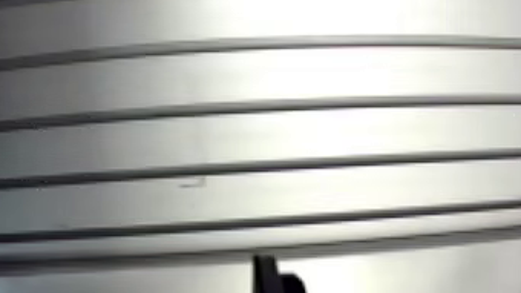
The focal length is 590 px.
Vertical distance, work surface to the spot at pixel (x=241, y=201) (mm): 0
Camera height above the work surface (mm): 450
